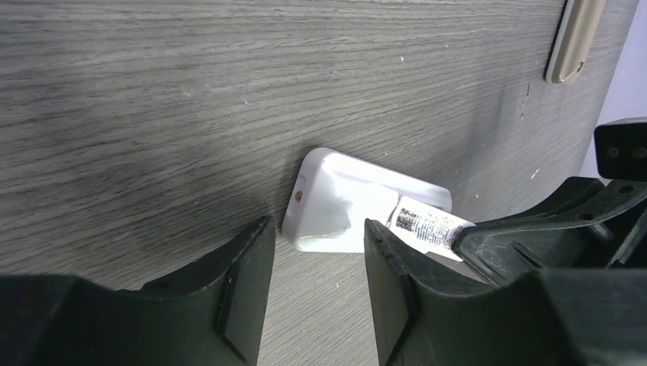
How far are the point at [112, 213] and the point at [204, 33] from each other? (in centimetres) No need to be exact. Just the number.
7
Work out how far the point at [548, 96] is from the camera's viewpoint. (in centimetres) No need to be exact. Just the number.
36
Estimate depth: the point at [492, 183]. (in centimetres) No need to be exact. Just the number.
33
